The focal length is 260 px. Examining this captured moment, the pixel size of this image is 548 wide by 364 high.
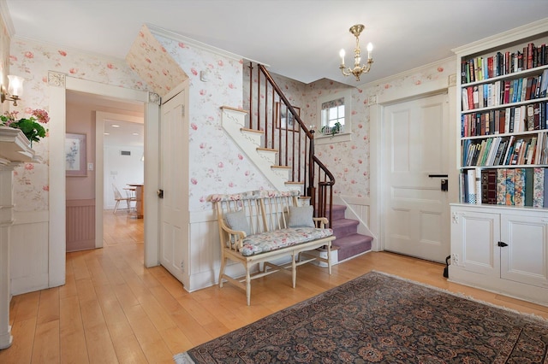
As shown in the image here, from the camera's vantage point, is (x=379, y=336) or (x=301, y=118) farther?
(x=301, y=118)

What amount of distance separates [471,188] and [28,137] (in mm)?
4055

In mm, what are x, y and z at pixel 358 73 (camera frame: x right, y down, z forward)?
(767, -985, 2381)

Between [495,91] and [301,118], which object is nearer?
[495,91]

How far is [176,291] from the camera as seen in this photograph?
264 cm

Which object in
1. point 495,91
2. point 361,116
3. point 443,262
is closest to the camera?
point 495,91

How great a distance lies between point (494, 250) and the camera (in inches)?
102

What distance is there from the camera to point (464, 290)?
104 inches

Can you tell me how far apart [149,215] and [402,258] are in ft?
11.4

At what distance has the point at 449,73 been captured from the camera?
128 inches

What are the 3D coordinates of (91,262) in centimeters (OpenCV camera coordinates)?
(-248, 110, 356)

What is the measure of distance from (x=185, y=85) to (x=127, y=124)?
4.60 metres

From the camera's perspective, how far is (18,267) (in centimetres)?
261

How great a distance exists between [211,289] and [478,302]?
250cm

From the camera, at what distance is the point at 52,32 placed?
8.39 feet

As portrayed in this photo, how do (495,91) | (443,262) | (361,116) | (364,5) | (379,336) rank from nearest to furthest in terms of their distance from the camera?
(379,336) < (364,5) < (495,91) < (443,262) < (361,116)

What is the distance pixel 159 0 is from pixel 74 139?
342cm

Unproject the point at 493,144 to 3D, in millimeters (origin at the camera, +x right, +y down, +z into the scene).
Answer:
(2270, -385, 2707)

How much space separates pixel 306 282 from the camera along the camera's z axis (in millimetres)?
2859

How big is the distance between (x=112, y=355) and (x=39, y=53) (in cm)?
300

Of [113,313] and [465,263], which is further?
[465,263]

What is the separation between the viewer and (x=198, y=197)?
271 centimetres

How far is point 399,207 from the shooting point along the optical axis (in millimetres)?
3879
